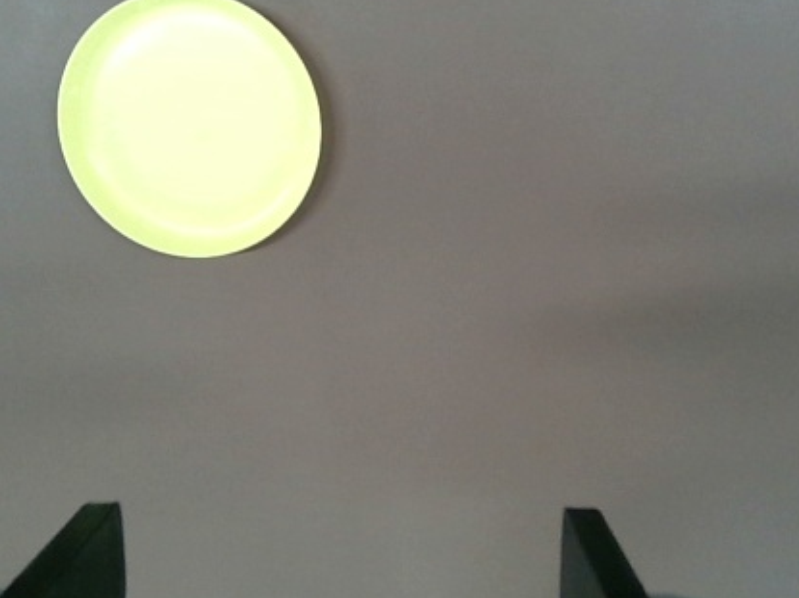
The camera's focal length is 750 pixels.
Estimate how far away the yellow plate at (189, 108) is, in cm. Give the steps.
Actual size ≈ 19.0 cm
Edges: (91, 25), (286, 219)
Size in pixels = √((286 − 91)² + (219 − 25)²) = 275 px
Distance from the camera = focal length × actual size / size in pixels = 750 × 19.0 / 275 = 51.8 cm
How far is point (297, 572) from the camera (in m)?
0.624
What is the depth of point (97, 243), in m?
0.563
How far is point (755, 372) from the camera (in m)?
0.565
